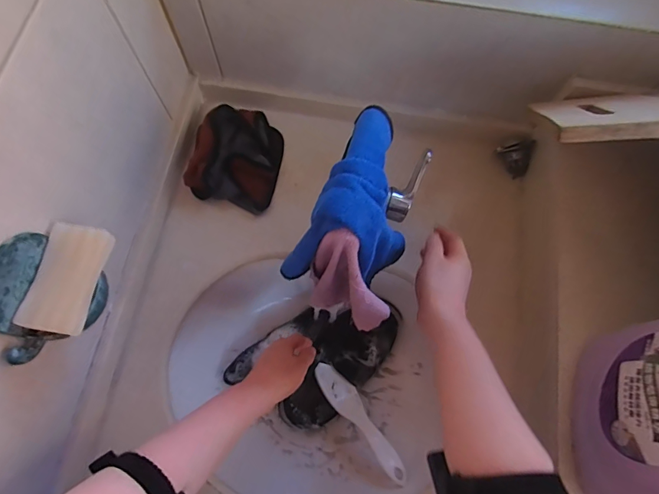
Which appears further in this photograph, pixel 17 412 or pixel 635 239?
pixel 635 239

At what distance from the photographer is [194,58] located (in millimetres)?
600

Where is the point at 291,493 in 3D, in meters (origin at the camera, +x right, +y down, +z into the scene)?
(-0.054, 0.343, 0.568)

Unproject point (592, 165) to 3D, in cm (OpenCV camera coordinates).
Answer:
(33.0, -10.2, 51.0)

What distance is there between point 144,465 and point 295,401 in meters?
0.292

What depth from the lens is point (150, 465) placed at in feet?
1.184

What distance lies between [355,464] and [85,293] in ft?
1.520

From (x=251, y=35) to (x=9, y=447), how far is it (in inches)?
21.12

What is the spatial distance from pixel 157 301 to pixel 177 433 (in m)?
0.234

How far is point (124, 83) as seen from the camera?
0.478 m

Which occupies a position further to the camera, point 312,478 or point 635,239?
point 312,478

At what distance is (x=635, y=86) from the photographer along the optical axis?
0.537 metres

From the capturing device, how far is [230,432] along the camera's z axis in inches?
16.45

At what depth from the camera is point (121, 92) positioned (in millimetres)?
478

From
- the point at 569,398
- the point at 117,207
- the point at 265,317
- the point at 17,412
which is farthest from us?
the point at 265,317

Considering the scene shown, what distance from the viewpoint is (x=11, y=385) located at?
0.384m

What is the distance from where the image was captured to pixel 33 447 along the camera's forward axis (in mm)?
428

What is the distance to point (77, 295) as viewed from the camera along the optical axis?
37.4cm

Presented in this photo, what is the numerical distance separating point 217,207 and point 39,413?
0.331 metres

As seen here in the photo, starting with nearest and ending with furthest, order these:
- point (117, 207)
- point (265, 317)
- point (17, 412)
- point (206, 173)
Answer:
point (17, 412) → point (117, 207) → point (206, 173) → point (265, 317)

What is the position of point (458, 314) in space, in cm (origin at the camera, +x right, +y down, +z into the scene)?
(12.7, 6.7, 40.2)

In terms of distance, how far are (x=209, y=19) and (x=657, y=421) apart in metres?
0.639
